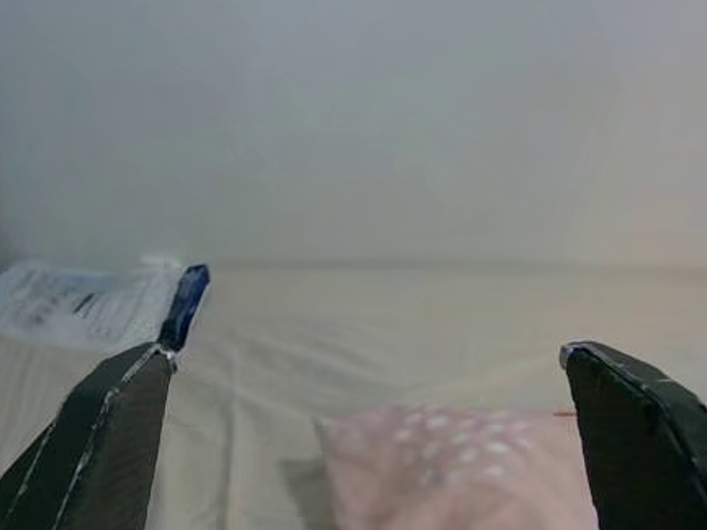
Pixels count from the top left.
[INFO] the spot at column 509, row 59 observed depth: 0.873 m
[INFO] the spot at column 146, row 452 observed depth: 0.096 m
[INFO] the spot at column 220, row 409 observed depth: 0.757 m
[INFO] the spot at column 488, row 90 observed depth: 0.891 m
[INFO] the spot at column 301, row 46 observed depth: 0.854 m
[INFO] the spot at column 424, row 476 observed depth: 0.506 m
